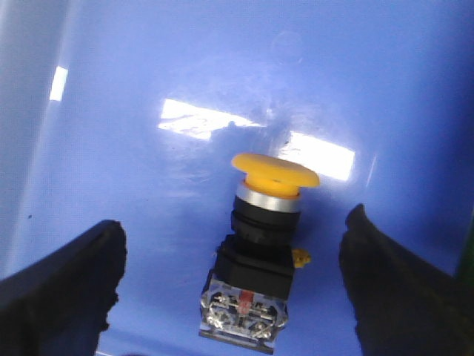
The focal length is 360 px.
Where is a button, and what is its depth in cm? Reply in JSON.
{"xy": [255, 259], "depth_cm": 14.7}
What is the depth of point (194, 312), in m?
0.183
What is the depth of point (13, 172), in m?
0.177
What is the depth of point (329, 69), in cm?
17.5
